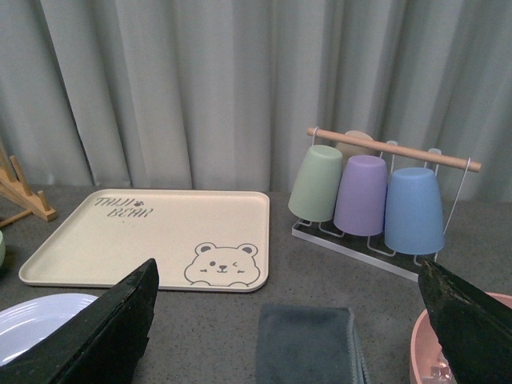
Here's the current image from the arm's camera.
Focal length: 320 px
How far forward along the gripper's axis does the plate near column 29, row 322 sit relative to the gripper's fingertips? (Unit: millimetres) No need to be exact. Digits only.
180
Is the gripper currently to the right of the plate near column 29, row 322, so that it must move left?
yep
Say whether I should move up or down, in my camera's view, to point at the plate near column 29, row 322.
down
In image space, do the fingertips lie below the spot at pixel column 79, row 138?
yep
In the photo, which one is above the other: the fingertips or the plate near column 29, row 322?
the fingertips
